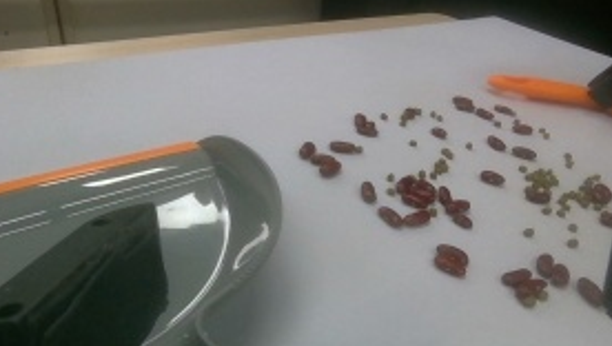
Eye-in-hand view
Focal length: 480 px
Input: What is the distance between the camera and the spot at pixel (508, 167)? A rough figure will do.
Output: 12 inches, roughly.
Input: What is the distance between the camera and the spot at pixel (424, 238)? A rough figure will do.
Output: 9 inches, roughly.
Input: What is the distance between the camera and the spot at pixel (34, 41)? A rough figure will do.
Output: 52 inches, roughly.
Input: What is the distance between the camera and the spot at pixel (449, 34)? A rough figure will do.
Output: 22 inches, roughly.
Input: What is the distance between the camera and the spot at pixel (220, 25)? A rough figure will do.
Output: 64 inches, roughly.
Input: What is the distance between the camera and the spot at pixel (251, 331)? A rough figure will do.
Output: 7 inches, roughly.
